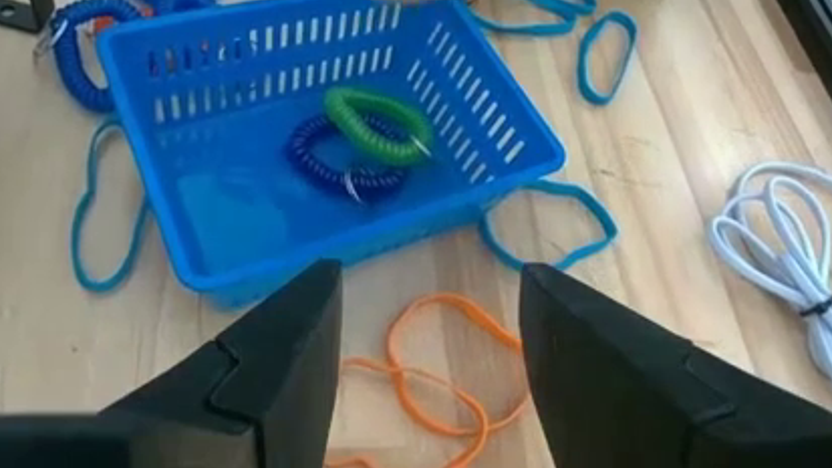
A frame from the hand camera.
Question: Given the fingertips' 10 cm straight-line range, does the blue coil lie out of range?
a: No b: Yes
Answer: b

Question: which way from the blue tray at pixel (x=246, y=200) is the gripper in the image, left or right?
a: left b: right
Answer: b

